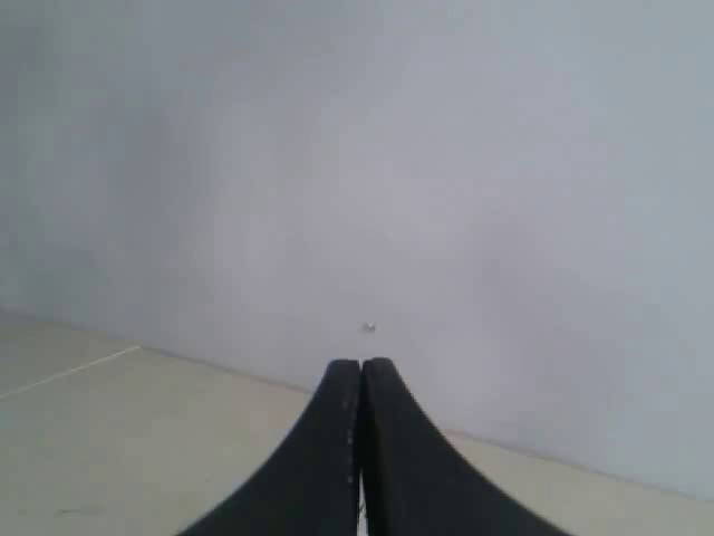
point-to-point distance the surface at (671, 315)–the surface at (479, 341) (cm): 20.6
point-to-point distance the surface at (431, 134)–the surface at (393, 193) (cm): 8.8
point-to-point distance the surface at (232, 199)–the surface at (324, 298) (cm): 20.7
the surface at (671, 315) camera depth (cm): 55.1
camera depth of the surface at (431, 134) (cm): 64.4
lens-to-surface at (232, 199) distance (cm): 82.7
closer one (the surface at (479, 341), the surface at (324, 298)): surface at (479, 341)
